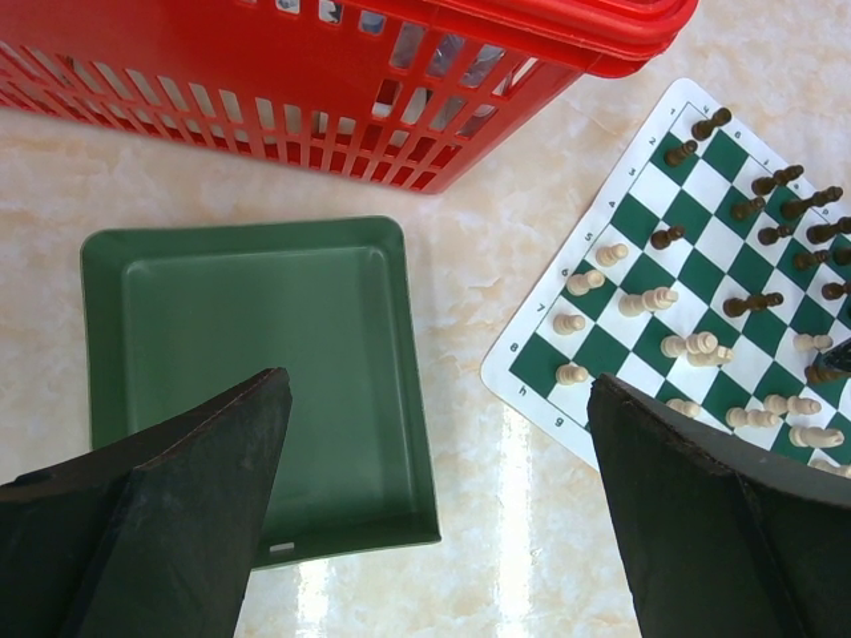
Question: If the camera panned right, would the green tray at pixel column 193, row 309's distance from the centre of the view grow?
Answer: Yes.

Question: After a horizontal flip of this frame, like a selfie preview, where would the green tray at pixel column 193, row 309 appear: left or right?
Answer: Right.

